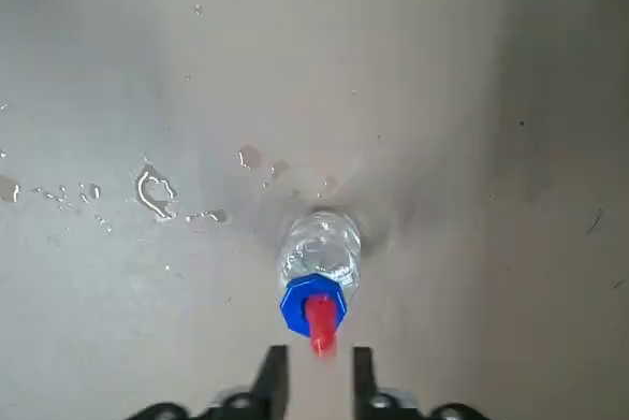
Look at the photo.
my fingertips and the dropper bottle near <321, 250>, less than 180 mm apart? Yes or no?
yes
